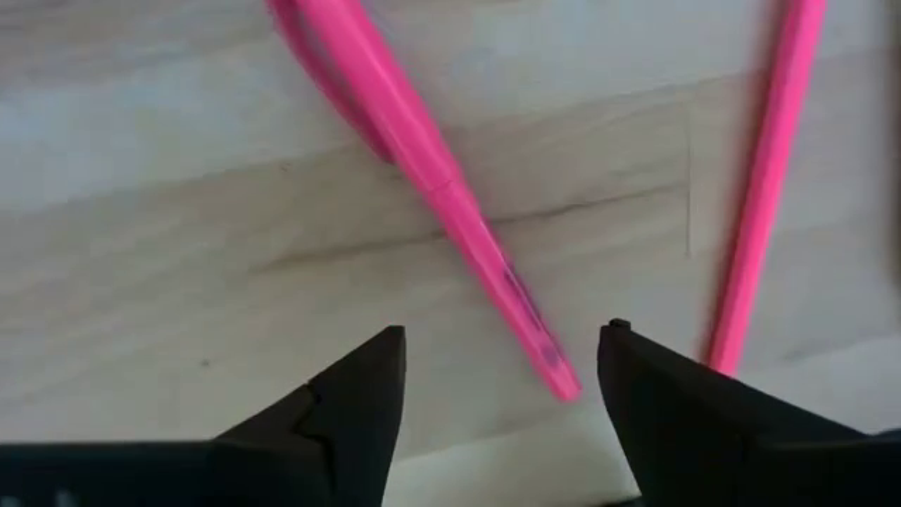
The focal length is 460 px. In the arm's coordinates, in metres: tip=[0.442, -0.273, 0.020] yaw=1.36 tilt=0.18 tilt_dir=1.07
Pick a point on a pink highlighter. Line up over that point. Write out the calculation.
Pink highlighter: at (424, 157)
Going straight down, the gripper lands at: (483, 311)
Offset right in the image ~ -0.014 m
Offset up in the image ~ 0.041 m
Image right, in the arm's axes = (cos(yaw), sin(yaw)) = (cos(1.36), sin(1.36)) = (0.209, 0.978)
Image up, in the arm's axes = (-sin(yaw), cos(yaw)) = (-0.978, 0.209)
Move = offset right * image right + offset up * image up = -0.014 * (0.209, 0.978) + 0.041 * (-0.978, 0.209) = (-0.043, -0.005) m
New position = tip + move = (0.442, -0.273) + (-0.043, -0.005) = (0.399, -0.278) m
Distance to move = sqrt((-0.043)**2 + (-0.005)**2) = 0.043 m
Lined up to begin with (within 0.02 m)? 0.043 >= 0.02, so no
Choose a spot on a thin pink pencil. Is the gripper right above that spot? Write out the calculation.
Thin pink pencil: at (760, 211)
Going straight down, the gripper lands at: (483, 311)
Offset right in the image ~ 0.073 m
Offset up in the image ~ 0.025 m
Image right, in the arm's axes = (cos(yaw), sin(yaw)) = (cos(1.36), sin(1.36)) = (0.209, 0.978)
Image up, in the arm's axes = (-sin(yaw), cos(yaw)) = (-0.978, 0.209)
Move = offset right * image right + offset up * image up = 0.073 * (0.209, 0.978) + 0.025 * (-0.978, 0.209) = (-0.009, 0.077) m
New position = tip + move = (0.442, -0.273) + (-0.009, 0.077) = (0.433, -0.196) m
Distance to move = sqrt((-0.009)**2 + 0.077**2) = 0.078 m
Lined up (within 0.02 m)? 0.078 >= 0.02, so no
